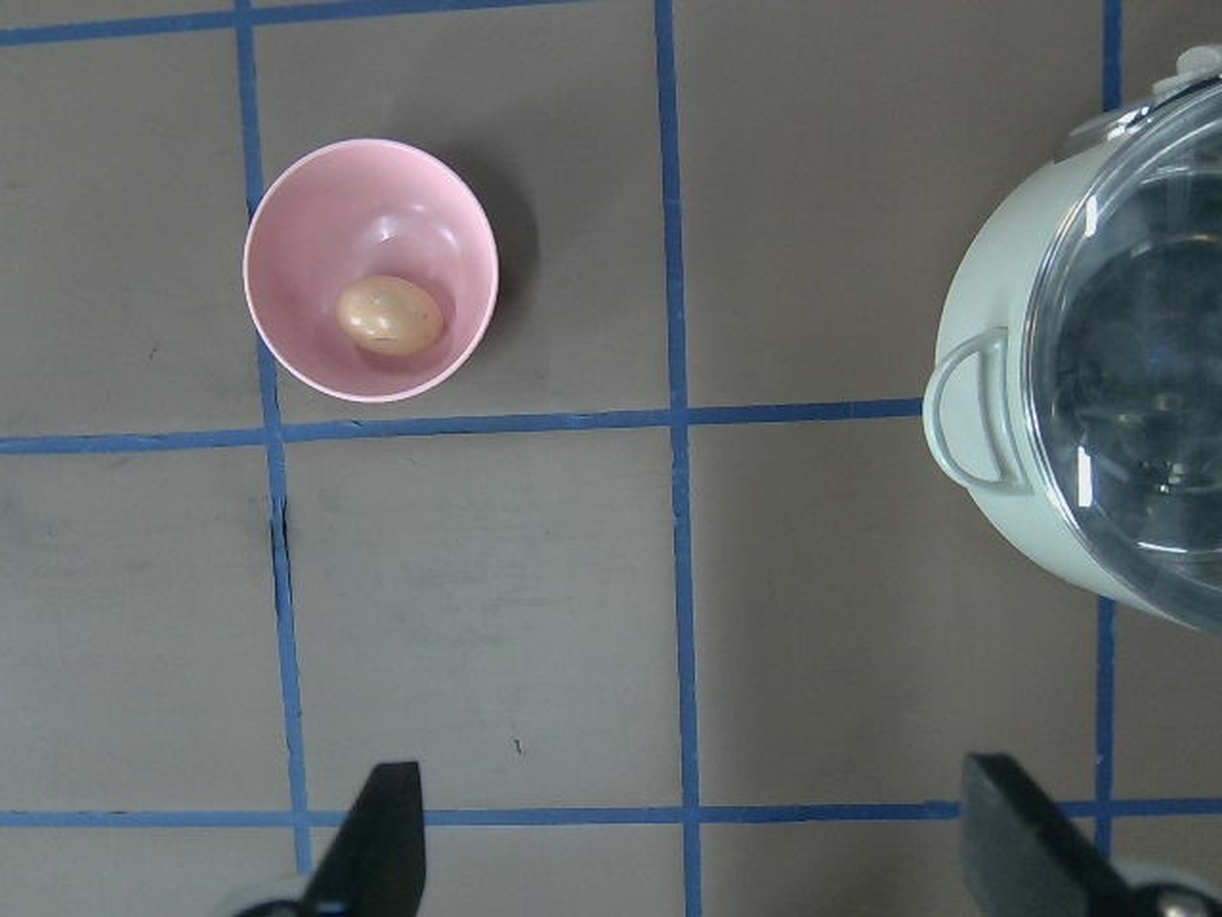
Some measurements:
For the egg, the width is 58 millimetres.
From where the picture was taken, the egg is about 474 millimetres away.
